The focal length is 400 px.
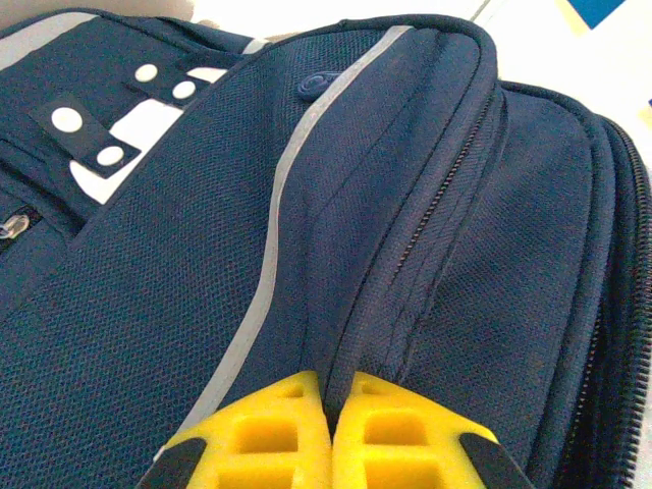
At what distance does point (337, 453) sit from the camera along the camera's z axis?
6.0 cm

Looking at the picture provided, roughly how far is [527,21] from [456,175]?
1.886 ft

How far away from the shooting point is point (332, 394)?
3.03 inches

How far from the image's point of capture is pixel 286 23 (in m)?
0.418

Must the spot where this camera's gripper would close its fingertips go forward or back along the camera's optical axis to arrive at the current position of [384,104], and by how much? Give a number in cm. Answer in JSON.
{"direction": "forward", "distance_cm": 3.2}

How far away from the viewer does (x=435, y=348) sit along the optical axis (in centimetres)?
10.8

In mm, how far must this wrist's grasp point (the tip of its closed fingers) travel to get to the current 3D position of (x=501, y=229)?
73

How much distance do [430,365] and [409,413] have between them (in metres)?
0.038

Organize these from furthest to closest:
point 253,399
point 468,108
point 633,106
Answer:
point 633,106, point 468,108, point 253,399

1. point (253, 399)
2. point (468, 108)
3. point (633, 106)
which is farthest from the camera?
point (633, 106)

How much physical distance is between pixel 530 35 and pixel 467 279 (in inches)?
22.46

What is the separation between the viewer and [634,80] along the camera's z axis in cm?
47.1

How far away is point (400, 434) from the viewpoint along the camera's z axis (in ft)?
0.236

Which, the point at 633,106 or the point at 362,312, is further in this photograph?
the point at 633,106

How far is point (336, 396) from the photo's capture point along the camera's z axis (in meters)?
0.076

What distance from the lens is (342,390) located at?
0.256ft

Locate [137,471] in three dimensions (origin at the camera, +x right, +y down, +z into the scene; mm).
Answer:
(-53, 64, 112)

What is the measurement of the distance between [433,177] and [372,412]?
2.18 inches

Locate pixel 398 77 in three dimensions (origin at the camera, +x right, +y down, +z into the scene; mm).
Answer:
(23, -54, 129)

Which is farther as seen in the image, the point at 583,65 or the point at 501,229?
the point at 583,65

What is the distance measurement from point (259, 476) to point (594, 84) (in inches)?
24.07

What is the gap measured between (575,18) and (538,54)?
0.056 metres

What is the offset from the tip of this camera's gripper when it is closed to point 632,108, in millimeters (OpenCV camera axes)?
(368, -199, 386)

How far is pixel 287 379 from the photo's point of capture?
3.34 inches

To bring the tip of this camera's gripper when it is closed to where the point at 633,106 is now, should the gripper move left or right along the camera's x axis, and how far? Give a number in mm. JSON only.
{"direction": "right", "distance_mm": 368}

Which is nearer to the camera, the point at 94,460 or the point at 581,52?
the point at 94,460

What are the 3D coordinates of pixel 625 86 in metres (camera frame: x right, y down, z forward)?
(0.360, -0.191, 0.478)
